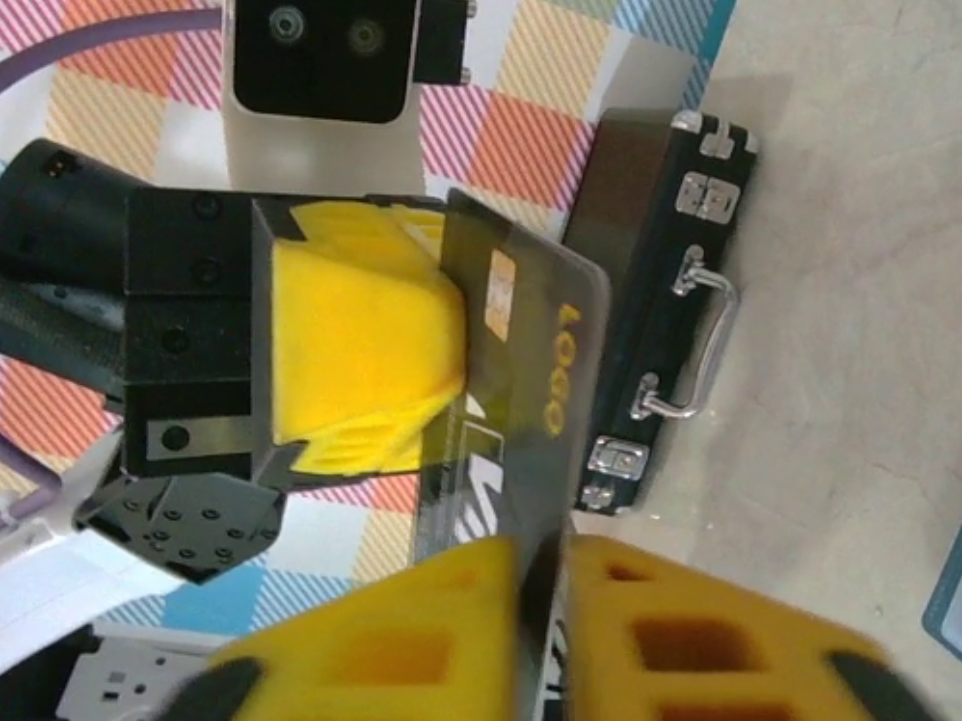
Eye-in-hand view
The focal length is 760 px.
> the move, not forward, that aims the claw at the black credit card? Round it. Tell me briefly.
You'd go 0 centimeters to the left and 1 centimeter up.
